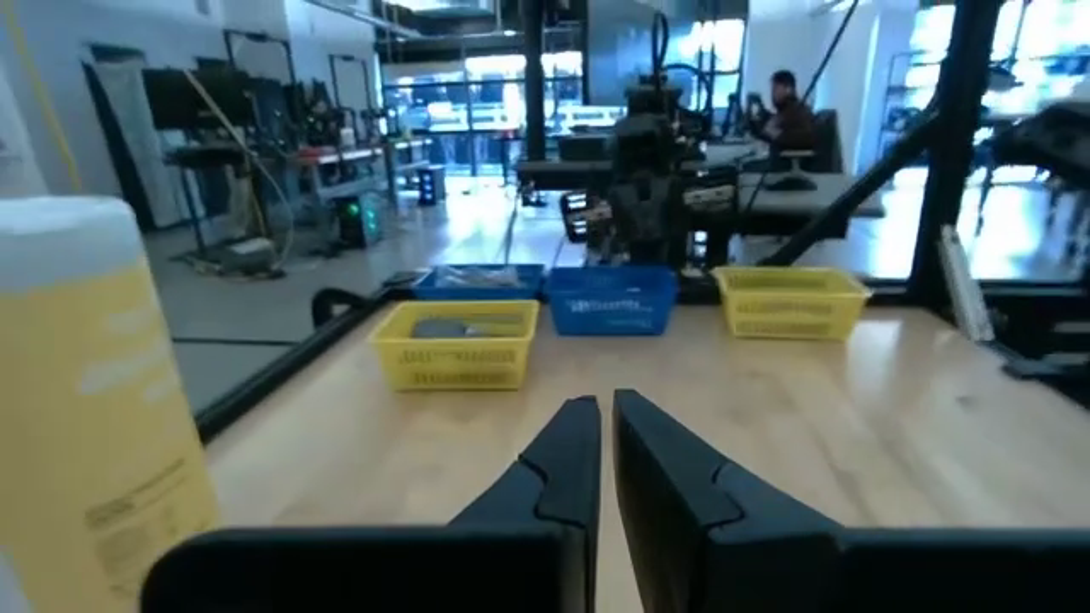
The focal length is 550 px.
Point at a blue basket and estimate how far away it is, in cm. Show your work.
Pixel: (607, 300)
Opposite edges: (549, 300), (673, 300)
Apparent size = 673 - 549 = 124 px
Actual size ~ 14.2 cm
Depth = focal length * actual size / apparent size = 550 * 14.2 / 124 = 63.0 cm
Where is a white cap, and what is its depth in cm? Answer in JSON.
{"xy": [70, 237], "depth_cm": 22.8}
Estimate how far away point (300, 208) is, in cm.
399.0
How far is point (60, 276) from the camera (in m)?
0.23
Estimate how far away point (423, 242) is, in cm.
396.9
